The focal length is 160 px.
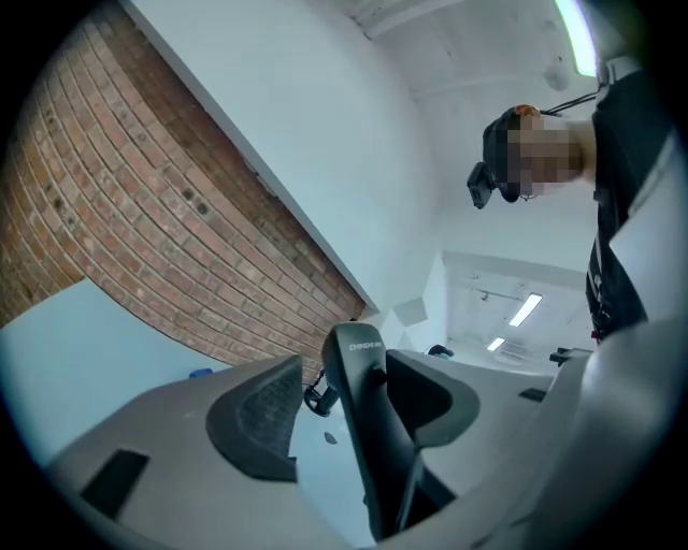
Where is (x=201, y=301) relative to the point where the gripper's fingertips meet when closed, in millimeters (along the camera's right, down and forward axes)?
(-506, 54, 351)

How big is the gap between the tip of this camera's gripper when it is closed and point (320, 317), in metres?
0.798

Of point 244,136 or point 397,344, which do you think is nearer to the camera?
point 244,136

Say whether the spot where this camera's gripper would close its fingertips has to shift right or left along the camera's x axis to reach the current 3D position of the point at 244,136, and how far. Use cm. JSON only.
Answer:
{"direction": "left", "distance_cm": 30.1}

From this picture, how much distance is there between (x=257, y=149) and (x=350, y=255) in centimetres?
55.6

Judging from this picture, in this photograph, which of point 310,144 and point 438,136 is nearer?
point 310,144

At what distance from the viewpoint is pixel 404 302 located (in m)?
1.012

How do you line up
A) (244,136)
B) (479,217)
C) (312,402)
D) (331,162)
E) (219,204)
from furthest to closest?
(479,217) → (312,402) → (331,162) → (219,204) → (244,136)

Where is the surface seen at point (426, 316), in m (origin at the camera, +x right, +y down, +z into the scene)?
(0.649, 0.353, 1.151)

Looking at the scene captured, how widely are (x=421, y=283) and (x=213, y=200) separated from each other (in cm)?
118.4

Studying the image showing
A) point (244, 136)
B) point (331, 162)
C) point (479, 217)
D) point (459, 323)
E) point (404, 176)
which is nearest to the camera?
point (244, 136)

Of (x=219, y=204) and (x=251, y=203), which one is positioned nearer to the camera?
(x=219, y=204)

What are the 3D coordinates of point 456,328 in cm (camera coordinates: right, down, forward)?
(328.1, 165.3, 397.1)

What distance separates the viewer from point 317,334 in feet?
2.874

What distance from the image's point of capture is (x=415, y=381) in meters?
0.074

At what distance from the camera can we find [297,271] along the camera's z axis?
2.373 feet

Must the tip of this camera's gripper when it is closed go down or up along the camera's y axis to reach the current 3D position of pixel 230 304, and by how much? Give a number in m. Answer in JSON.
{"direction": "down", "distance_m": 0.074}

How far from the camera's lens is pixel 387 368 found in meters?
0.100

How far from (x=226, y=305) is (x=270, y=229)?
342mm

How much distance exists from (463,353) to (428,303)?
4.916 meters

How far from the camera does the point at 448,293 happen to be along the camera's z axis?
3.076 metres

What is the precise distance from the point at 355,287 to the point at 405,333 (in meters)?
0.976

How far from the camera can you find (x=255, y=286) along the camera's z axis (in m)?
0.599

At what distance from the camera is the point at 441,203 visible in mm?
1534

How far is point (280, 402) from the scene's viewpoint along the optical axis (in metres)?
0.073

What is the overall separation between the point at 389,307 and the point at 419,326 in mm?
1059

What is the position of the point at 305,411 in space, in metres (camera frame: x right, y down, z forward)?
(-0.163, 0.626, 0.574)
